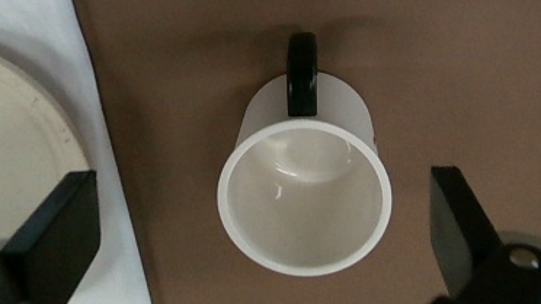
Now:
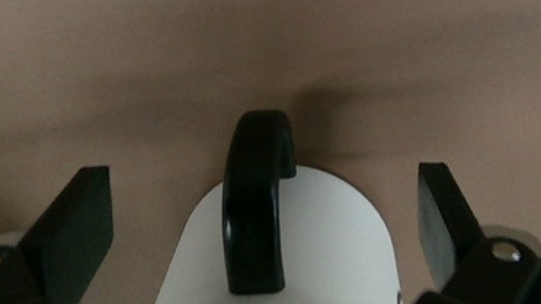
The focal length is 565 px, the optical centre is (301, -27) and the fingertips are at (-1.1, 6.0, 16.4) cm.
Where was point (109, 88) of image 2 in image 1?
[199, 17]
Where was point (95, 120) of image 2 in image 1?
[189, 37]
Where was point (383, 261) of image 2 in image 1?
[365, 123]
